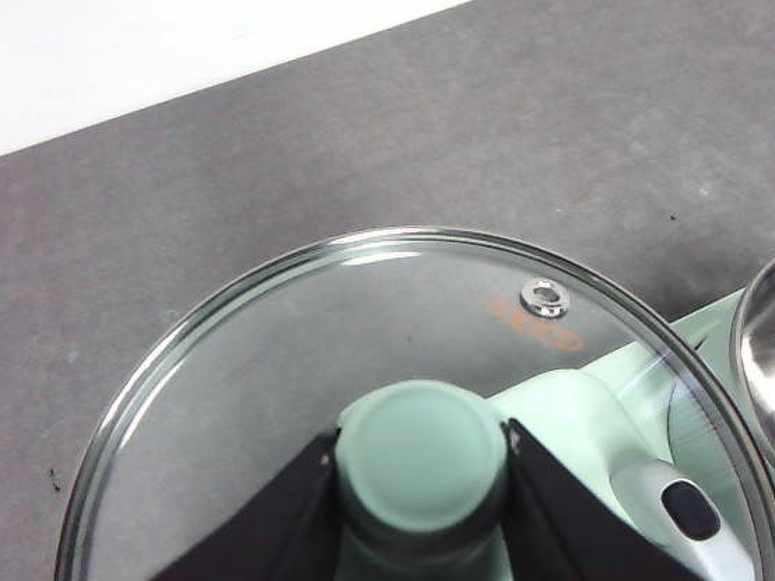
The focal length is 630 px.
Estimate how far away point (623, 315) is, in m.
0.17
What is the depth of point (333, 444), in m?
0.11
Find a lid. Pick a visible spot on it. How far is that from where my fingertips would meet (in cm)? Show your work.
Where the fingertips would meet: at (426, 442), depth ≈ 12.3 cm
Lid: at (465, 318), depth ≈ 17.2 cm
Forward = object depth − fingertip depth = 17.2 − 12.3 = 4.9 cm
Right of the fingertips ≈ 1.1 cm
Down from the fingertips ≈ -2.2 cm
Distance = √(forward² + right² + down²) = √(4.9² + 1.1² + (-2.2)²) = 5.5 cm
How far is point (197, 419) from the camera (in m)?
0.16
